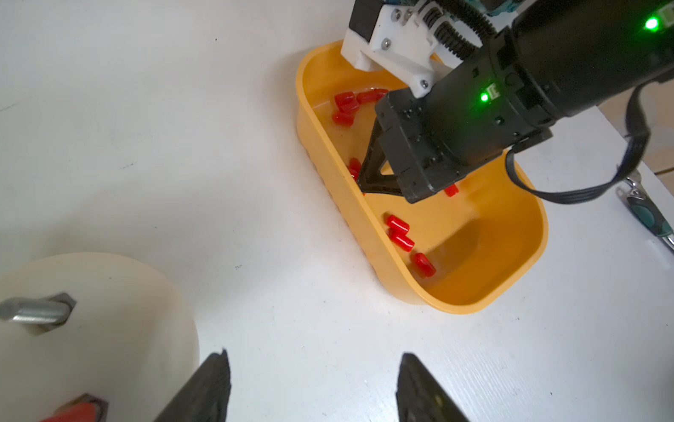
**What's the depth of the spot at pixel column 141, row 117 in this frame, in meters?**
0.251 meters

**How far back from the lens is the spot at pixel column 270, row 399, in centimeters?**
21.3 centimeters

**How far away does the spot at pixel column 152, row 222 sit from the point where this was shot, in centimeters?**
22.5 centimeters

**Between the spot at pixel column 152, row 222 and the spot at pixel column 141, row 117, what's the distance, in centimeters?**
9.9 centimeters

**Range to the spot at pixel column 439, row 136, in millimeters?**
199 millimeters

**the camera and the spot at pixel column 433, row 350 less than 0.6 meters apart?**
yes

